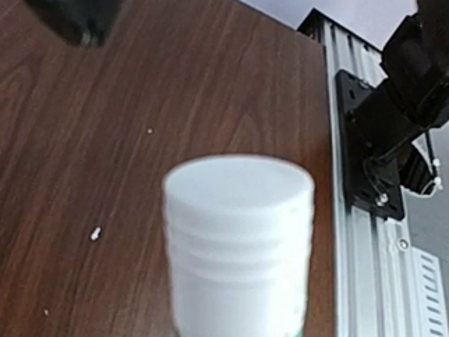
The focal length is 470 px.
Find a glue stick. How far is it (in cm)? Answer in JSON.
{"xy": [237, 209], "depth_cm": 5.3}
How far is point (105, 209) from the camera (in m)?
0.294
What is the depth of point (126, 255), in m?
0.282
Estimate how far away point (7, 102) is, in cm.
30.3
